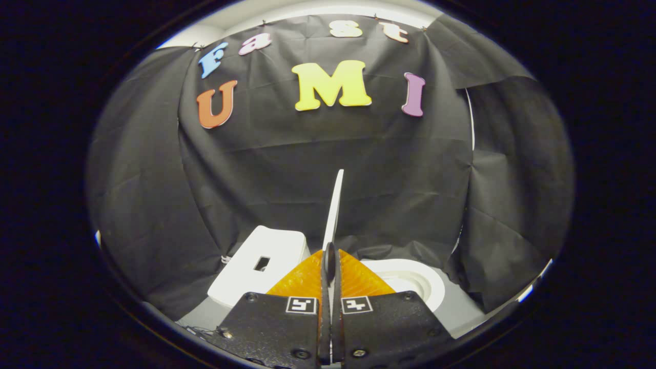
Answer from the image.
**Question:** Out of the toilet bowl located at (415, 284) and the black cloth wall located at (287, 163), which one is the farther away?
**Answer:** Farther: the black cloth wall

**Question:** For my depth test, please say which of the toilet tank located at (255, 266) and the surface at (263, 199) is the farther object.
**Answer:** The surface at (263, 199) is more distant.

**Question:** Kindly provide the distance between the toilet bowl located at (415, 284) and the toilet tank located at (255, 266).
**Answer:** The distance is about 523 millimeters.

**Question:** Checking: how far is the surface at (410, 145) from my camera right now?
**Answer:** Close to 853 millimeters.

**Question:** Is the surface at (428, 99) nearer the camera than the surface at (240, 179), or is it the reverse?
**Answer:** The surface at (428, 99) is closer.

